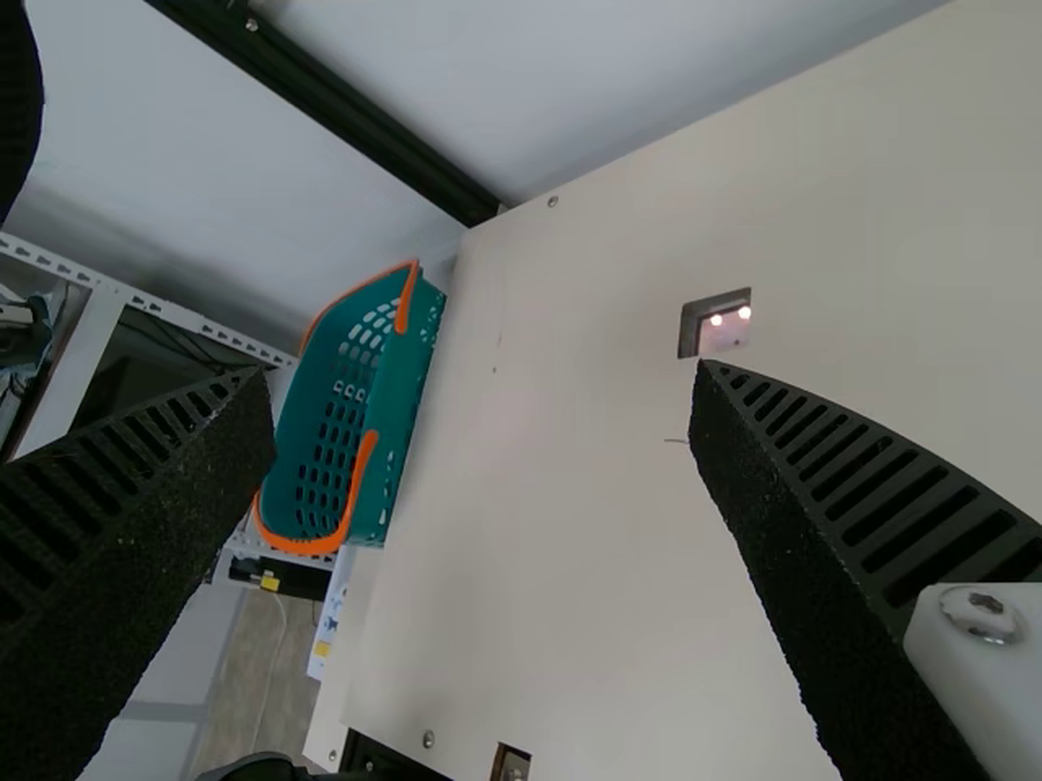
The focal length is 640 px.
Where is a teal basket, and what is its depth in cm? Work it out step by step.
Location: (328, 492)
Opposite edges: (311, 555), (381, 275)
Size in the image = sqrt((381 - 311)^2 + (555 - 275)^2) = 289 px
Actual size ≈ 38.6 cm
Depth = focal length * actual size / size in the image = 640 * 38.6 / 289 = 85.5 cm
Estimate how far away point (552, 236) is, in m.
0.701
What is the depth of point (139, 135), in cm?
87.1
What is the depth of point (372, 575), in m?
0.770
